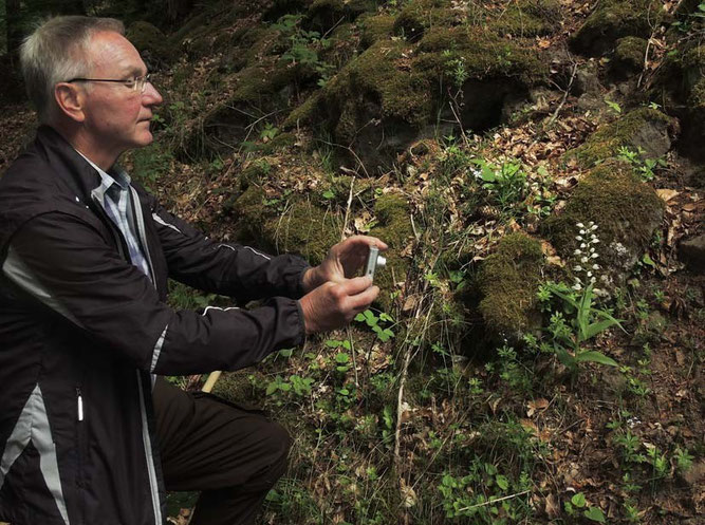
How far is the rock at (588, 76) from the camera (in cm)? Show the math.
Opposite edges: (587, 61), (587, 94)
True size ≈ 27.5 cm
Apparent size = 94 − 61 = 33 px
Focal length ≈ 560 px
Distance from the camera = focal length × true size / apparent size = 560 × 27.5 / 33 = 466.7 cm
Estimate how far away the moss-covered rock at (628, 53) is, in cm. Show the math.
Opposite edges: (628, 36), (628, 75)
True size ≈ 32.4 cm
Apparent size = 75 − 36 = 39 px
Distance from the camera = focal length × true size / apparent size = 560 × 32.4 / 39 = 465.2 cm
